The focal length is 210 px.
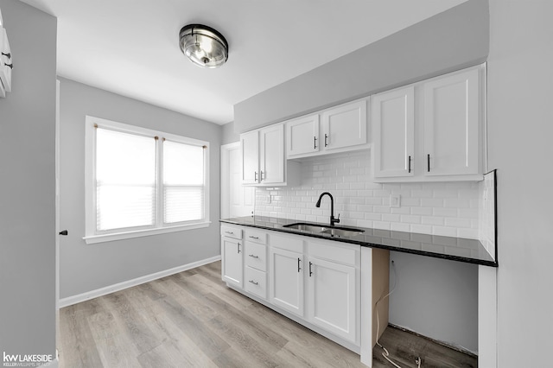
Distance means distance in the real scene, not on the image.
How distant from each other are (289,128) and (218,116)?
5.88ft

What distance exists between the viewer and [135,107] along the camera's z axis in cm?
311

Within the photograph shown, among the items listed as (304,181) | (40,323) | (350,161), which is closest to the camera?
(40,323)

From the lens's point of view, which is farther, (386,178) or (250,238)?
(250,238)

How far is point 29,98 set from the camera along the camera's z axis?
149cm

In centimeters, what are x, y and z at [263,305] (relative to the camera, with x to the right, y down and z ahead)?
(-16, 145, 249)

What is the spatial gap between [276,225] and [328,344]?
1231 mm

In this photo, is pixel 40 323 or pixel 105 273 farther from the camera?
pixel 105 273

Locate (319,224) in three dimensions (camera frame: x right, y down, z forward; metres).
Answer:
(0.53, 0.50, 2.59)

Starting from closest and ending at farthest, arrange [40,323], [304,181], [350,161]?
[40,323], [350,161], [304,181]

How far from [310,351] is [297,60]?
2.72 metres

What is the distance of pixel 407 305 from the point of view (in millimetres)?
1984

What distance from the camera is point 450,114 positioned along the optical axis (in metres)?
1.57

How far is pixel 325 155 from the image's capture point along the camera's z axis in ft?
8.09

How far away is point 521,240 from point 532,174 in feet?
0.93

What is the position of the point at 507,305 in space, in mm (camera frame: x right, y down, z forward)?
(1015, 533, 920)

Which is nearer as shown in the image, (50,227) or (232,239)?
(50,227)

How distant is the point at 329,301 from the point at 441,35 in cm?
229

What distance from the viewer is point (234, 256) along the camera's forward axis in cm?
277

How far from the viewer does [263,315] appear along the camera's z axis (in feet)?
7.49

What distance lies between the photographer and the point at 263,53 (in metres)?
2.07

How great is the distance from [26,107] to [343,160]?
2747 mm

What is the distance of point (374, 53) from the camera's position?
1877 mm
